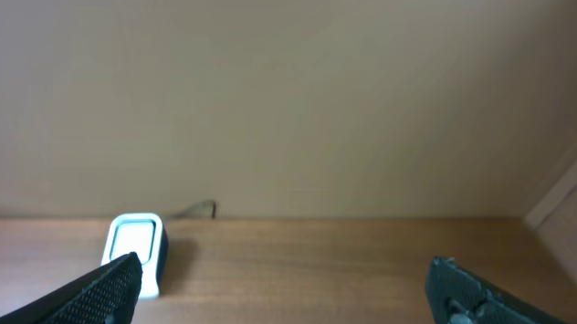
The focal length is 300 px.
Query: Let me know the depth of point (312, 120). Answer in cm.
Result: 48.4 cm
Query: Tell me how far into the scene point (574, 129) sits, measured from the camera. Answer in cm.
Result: 50.9 cm
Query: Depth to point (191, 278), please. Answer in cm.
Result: 54.0 cm
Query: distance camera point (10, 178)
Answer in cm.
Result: 55.2 cm
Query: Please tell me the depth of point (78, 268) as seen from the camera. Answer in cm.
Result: 54.7 cm
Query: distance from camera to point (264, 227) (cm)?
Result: 63.6 cm
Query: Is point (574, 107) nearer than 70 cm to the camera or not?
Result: yes
